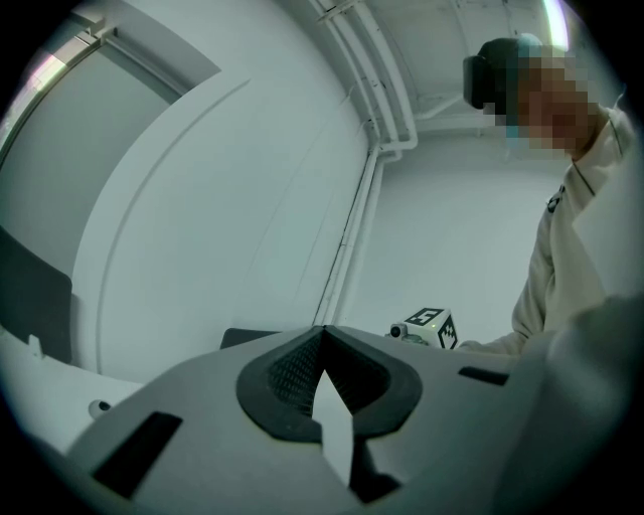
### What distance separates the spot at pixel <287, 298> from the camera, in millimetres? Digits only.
723

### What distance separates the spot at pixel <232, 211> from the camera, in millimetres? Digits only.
478

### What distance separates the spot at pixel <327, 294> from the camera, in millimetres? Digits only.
941

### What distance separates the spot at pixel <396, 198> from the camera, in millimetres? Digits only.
1285

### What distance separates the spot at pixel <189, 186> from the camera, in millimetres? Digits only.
349

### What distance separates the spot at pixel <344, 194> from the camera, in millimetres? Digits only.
1052

